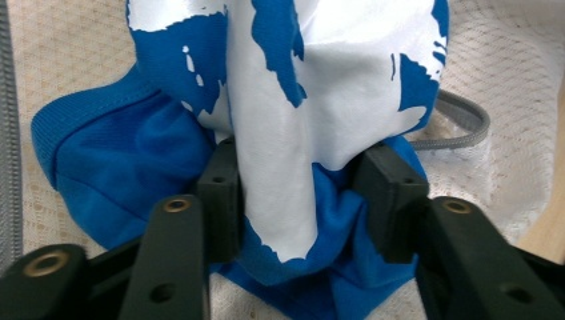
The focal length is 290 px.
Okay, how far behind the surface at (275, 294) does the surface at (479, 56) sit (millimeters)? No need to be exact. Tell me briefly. Roughly 55 millimeters.
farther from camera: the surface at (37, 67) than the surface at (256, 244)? yes
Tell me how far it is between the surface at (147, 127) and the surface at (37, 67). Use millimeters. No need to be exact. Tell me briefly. Close to 87 millimeters.
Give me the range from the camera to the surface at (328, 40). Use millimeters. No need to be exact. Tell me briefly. 68 millimeters from the camera.
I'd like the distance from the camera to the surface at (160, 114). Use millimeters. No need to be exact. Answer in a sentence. The depth is 90 millimeters.
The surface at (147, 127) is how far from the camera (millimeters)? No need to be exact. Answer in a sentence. The surface at (147, 127) sits about 87 millimeters away.
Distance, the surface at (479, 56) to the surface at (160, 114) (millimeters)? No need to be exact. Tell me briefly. Just about 167 millimeters.
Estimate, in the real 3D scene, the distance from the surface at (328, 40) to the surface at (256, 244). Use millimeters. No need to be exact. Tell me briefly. Estimated: 52 millimeters.
